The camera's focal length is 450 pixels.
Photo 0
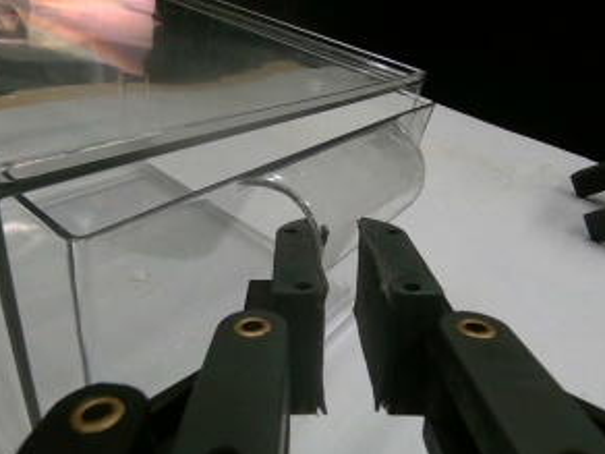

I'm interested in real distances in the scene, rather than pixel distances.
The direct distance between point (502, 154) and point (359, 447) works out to 39 centimetres.
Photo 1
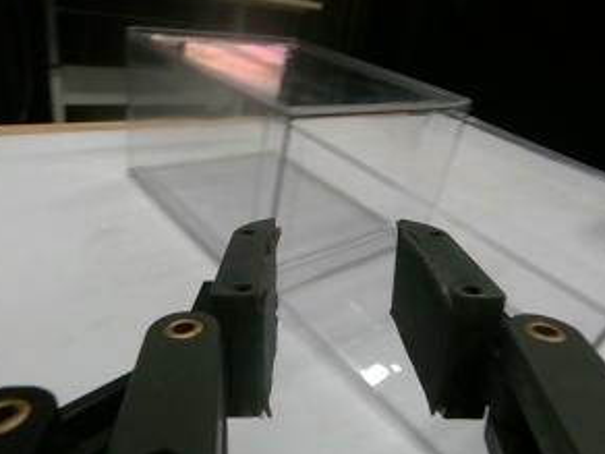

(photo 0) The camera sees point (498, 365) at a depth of 6 centimetres.
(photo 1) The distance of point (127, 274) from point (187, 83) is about 12 centimetres.
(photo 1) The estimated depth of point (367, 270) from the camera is 31 centimetres.
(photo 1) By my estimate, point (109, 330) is 22 centimetres from the camera.
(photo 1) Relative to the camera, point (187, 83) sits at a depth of 27 centimetres.
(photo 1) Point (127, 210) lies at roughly 32 centimetres from the camera.
